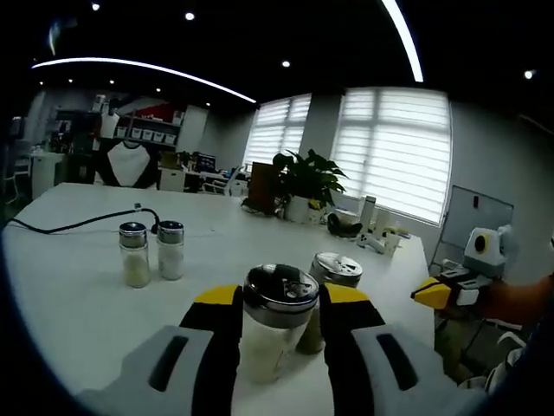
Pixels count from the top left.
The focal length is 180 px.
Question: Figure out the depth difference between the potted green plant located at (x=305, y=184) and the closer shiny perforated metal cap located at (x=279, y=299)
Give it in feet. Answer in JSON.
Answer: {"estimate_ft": 2.5}

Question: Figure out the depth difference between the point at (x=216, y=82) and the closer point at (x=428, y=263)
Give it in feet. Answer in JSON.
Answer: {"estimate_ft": 4.3}

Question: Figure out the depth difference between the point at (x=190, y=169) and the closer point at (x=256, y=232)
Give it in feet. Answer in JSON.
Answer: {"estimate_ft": 6.9}

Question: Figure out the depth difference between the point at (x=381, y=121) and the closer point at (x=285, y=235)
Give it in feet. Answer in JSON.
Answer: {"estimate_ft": 4.6}

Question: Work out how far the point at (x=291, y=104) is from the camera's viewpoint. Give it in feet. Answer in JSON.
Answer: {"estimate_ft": 10.8}

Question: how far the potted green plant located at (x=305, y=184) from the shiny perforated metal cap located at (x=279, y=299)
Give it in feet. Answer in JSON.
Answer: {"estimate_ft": 2.6}

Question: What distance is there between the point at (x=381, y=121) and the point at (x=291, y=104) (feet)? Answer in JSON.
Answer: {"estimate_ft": 6.4}

